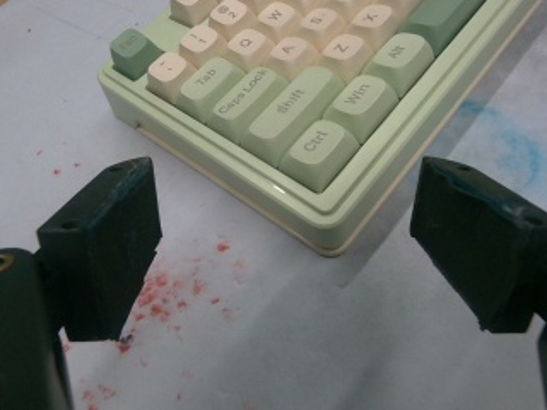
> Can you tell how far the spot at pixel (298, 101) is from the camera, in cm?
13.0 cm
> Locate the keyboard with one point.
(313, 110)
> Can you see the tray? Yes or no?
no
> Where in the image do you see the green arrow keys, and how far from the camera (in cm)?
not in the image
